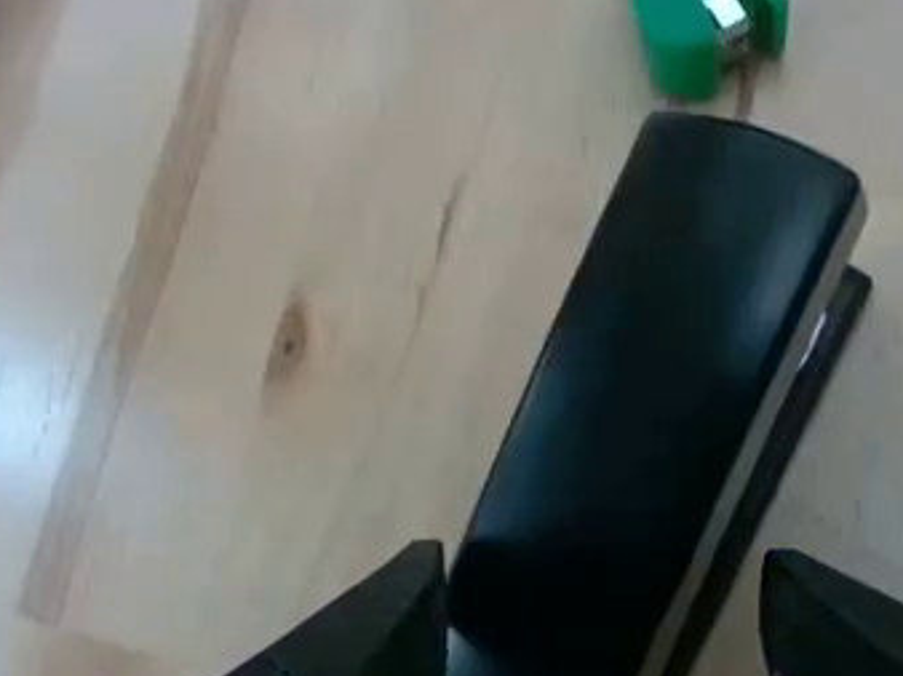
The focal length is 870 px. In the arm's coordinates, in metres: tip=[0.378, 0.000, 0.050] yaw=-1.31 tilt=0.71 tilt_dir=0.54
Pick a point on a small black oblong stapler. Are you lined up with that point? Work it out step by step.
Small black oblong stapler: pixel (642, 466)
Going straight down, the gripper lands at: (609, 585)
Gap right in the image ≈ 0.005 m
Gap up in the image ≈ 0.014 m
Image right, in the arm's axes = (cos(yaw), sin(yaw)) = (cos(-1.31), sin(-1.31)) = (0.258, -0.966)
Image up, in the arm's axes = (-sin(yaw), cos(yaw)) = (0.966, 0.258)
Move = gap right × image right + gap up × image up = 0.005 × (0.258, -0.966) + 0.014 × (0.966, 0.258) = (0.015, -0.001) m
Goal = tip + move = (0.378, 0.000) + (0.015, -0.001) = (0.393, -0.001) m
Length of the move = √(0.015² + (-0.001)²) = 0.015 m
Lined up (within 0.02 m)? 0.015 < 0.02, so yes
